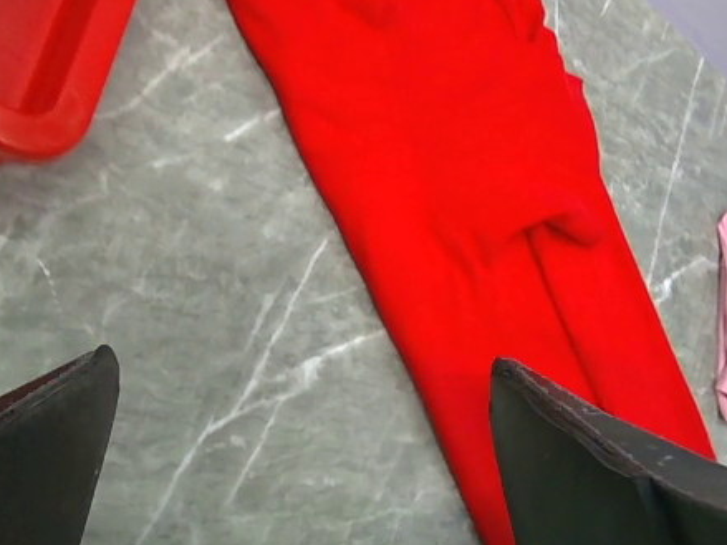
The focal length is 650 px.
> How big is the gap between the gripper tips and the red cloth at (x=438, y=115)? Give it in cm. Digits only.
30.8
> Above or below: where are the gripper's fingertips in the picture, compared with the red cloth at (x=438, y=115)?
below
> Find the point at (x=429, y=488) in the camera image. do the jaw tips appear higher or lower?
higher
